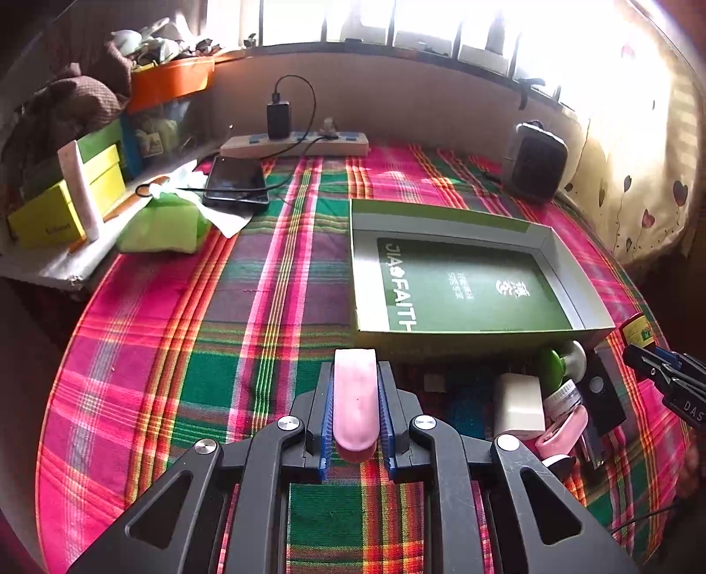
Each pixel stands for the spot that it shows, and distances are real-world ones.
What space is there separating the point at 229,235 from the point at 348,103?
1.469 feet

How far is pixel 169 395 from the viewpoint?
13.9 cm

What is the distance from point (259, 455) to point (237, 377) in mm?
105

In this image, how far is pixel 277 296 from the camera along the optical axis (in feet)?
0.657

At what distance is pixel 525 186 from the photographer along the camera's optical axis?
1.212 ft

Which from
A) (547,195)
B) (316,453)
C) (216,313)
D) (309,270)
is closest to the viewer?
(316,453)

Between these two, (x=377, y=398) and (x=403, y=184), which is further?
(x=403, y=184)

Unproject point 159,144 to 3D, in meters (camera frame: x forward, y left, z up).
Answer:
(0.367, 0.376, 0.304)

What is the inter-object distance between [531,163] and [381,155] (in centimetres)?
26.3

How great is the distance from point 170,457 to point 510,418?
0.201m

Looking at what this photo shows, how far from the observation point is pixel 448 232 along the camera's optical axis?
26.0 centimetres

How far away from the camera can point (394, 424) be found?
0.075m

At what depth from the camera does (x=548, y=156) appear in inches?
12.61

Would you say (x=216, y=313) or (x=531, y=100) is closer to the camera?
(x=216, y=313)

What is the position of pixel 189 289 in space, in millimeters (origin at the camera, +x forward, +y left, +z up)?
(197, 136, 9)

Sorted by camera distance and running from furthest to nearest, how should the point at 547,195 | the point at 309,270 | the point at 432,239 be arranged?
the point at 547,195
the point at 432,239
the point at 309,270

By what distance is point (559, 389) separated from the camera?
0.444 feet

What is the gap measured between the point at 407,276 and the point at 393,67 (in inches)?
19.44

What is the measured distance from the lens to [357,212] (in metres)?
0.245

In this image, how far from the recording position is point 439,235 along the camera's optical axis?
264 millimetres

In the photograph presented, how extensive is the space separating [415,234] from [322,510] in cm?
24.4

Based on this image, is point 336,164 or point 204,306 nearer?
point 204,306

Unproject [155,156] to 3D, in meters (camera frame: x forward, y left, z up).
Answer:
(0.380, 0.391, 0.287)
